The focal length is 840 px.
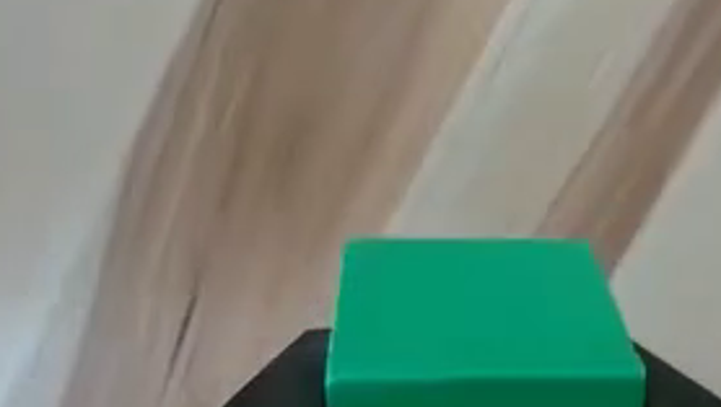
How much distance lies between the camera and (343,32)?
0.138 meters

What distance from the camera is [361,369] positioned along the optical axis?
0.083m

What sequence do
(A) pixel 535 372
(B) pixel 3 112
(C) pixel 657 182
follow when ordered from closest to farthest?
(A) pixel 535 372 → (B) pixel 3 112 → (C) pixel 657 182

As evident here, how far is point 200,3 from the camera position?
0.134 metres

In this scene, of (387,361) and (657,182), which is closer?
(387,361)

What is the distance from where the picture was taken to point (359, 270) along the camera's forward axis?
0.102 meters

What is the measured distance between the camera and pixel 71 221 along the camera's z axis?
5.47 inches

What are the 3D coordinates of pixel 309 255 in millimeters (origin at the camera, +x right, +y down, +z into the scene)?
(-9, 9, 147)

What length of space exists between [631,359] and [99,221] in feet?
0.298

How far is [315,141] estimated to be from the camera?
0.142 m

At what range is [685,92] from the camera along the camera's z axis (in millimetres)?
151

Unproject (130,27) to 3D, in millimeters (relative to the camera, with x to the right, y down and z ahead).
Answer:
(-36, -27, 133)

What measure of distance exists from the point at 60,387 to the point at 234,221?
0.042 metres

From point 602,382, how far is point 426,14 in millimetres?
78

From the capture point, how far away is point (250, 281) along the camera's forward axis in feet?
0.480

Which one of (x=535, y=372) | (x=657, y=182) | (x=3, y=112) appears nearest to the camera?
(x=535, y=372)

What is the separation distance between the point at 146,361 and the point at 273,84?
0.174ft

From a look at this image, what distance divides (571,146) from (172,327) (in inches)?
3.04

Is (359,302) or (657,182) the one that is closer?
(359,302)

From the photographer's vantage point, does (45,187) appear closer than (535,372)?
No

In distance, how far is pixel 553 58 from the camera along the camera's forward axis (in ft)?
0.476

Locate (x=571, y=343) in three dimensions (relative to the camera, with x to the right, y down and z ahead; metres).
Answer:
(0.022, 0.014, 0.086)

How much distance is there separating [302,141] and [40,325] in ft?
0.177
